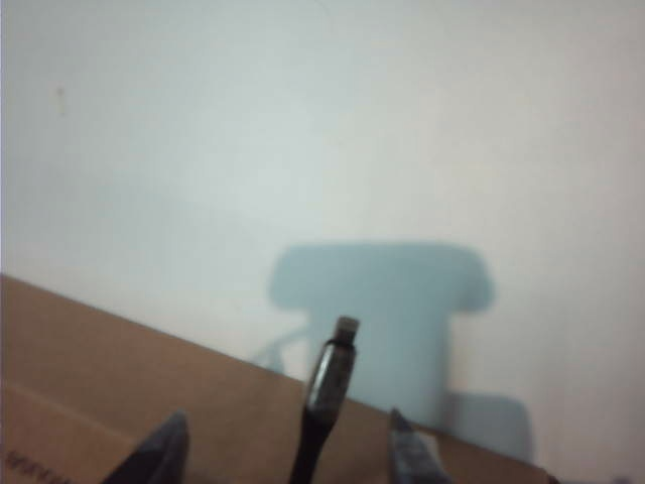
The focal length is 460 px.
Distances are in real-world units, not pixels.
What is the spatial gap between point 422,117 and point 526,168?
42mm

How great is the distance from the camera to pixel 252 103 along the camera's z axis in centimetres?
19.3

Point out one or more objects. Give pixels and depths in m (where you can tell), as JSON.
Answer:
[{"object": "charging cable", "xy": [325, 387]}, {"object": "tabletop", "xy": [303, 132], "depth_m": 0.187}]

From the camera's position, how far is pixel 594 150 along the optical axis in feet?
0.51

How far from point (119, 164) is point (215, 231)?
0.06 m

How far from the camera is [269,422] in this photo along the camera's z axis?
0.16 metres

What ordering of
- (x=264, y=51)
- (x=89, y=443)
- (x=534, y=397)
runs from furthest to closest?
(x=264, y=51), (x=534, y=397), (x=89, y=443)

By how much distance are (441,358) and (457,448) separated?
1.25 inches

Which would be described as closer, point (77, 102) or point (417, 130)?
point (417, 130)

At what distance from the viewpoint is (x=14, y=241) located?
0.776ft

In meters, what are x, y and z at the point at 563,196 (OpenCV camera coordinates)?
(0.081, -0.016, 0.159)

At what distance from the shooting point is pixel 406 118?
174 mm

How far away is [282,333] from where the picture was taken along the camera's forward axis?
0.19 meters

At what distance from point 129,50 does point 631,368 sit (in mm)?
240

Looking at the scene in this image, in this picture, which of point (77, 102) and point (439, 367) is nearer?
point (439, 367)

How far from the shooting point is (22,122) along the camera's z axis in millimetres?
231

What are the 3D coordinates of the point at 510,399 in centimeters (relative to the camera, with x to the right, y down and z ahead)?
(6.5, 5.7, 16.8)

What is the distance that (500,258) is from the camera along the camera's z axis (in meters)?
0.17
